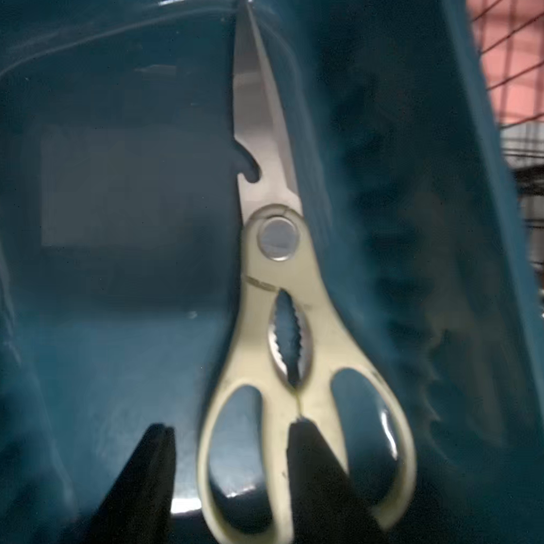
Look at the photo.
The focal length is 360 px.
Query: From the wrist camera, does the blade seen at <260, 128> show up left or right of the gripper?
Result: Right.
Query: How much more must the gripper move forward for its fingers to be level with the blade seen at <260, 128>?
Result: 74 millimeters.
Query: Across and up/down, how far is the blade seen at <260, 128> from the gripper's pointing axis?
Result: Right by 13 millimeters; up by 62 millimeters.
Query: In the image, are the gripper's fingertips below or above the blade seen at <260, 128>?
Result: Below.
